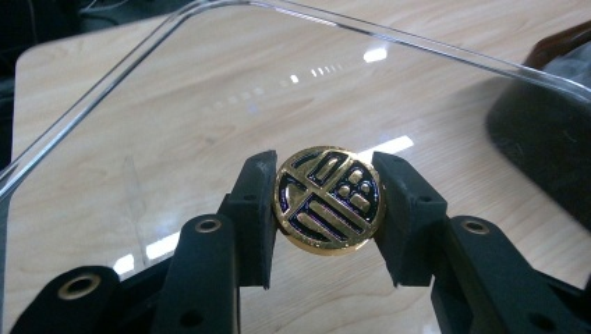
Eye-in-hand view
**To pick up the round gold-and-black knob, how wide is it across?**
32mm

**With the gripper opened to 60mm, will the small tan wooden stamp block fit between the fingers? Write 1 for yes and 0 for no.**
I can't find the small tan wooden stamp block in this picture.

